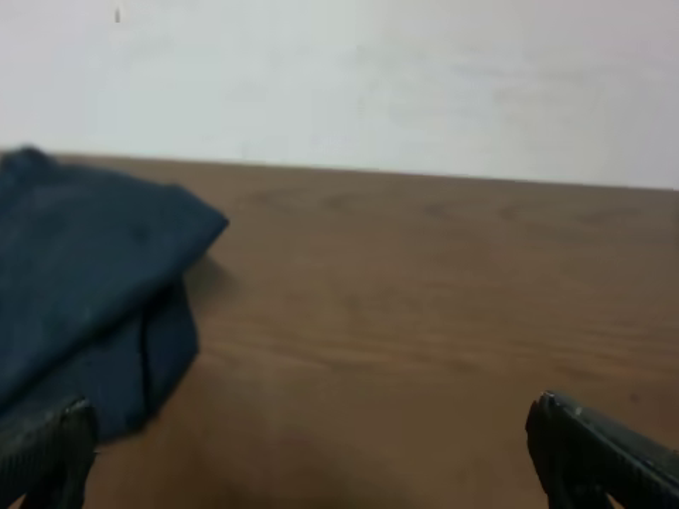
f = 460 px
From the camera's viewpoint, the farther of the white wall near (326, 71) and the point at (379, 447) is the white wall near (326, 71).
The camera is separated from the point at (21, 470) by seven centimetres.
The segment joining the white wall near (326, 71) and the point at (198, 413) has a length of forty-two centimetres.
The point at (429, 249) is at a depth of forty-seven centimetres.
The camera depth at the point at (586, 133) is sixty-two centimetres.
From where the picture was taken, the point at (674, 369) is about thirty-six centimetres away.
